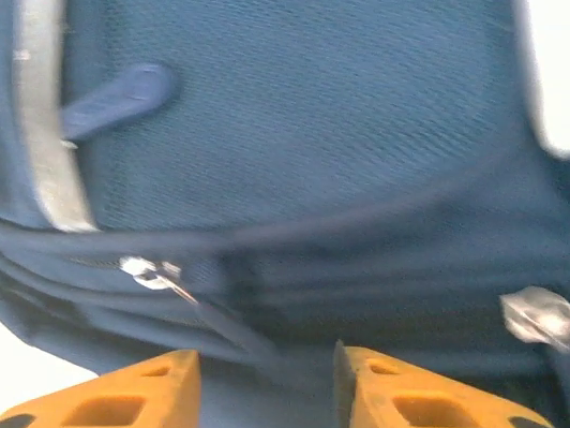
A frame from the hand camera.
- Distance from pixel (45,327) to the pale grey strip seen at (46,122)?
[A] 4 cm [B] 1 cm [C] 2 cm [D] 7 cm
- [D] 7 cm
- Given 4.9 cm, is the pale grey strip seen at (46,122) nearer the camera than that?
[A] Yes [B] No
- [B] No
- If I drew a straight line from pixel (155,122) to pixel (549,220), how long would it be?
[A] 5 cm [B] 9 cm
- [B] 9 cm
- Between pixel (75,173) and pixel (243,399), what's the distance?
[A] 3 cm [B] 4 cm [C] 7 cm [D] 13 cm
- [C] 7 cm
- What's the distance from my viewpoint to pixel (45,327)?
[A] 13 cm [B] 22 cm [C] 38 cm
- [A] 13 cm
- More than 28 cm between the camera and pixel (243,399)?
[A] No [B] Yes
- [A] No
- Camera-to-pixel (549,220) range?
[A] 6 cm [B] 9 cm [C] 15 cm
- [B] 9 cm
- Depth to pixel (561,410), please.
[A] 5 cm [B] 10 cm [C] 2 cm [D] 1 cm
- [B] 10 cm
